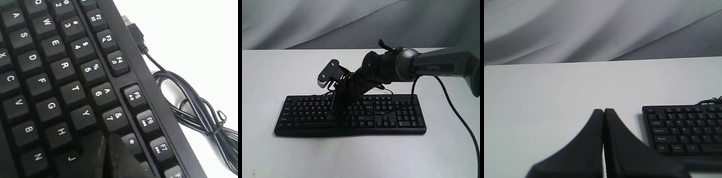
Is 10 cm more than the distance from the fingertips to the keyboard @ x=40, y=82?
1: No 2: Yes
2
